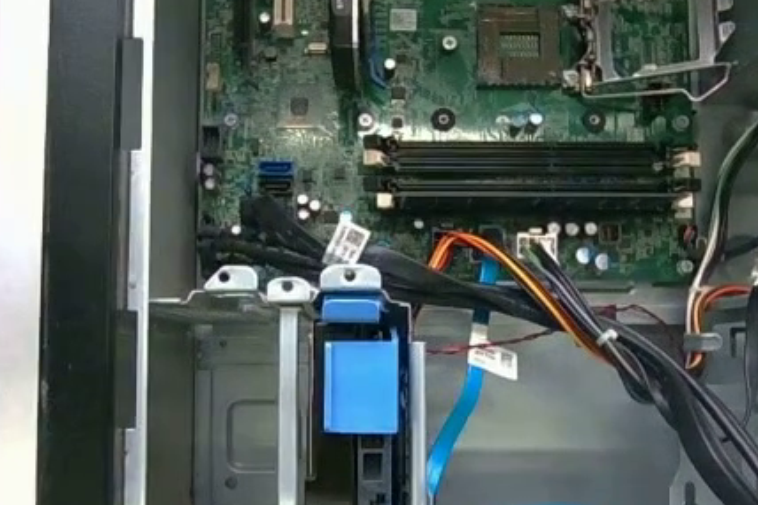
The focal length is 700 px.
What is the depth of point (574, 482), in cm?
35.5
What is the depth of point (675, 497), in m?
0.30
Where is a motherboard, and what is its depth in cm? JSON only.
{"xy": [413, 55], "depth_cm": 35.0}
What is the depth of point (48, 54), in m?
0.19
